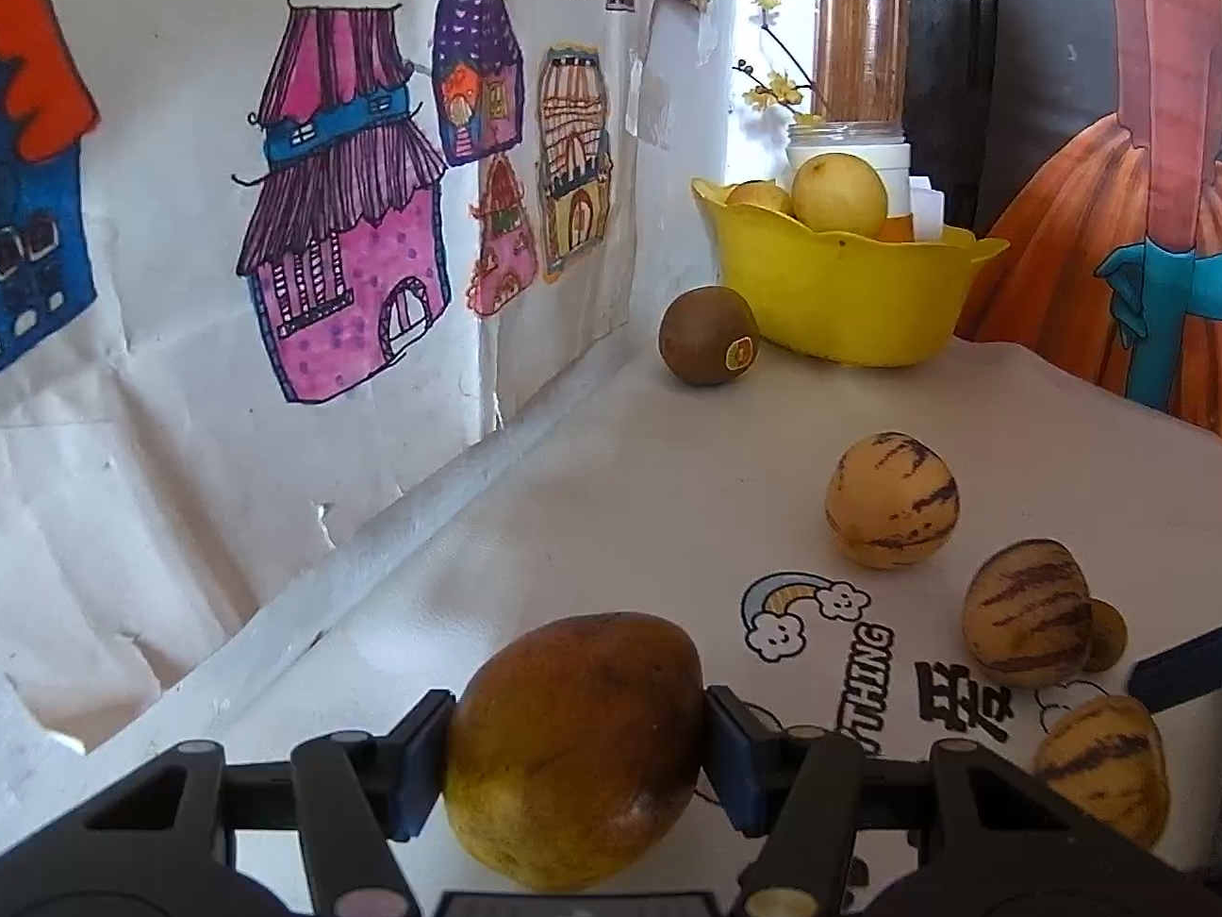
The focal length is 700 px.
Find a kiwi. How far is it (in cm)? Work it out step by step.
Pixel: (708, 333)
Endpoints: (695, 288), (719, 383)
Span in the image = sqrt((719 - 695)^2 + (383 - 288)^2) = 98 px
Actual span: about 5.6 cm
Depth = focal length * actual span / span in the image = 700 * 5.6 / 98 = 40.0 cm
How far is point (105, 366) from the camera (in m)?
0.121
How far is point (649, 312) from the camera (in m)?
0.427
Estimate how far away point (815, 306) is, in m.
0.392
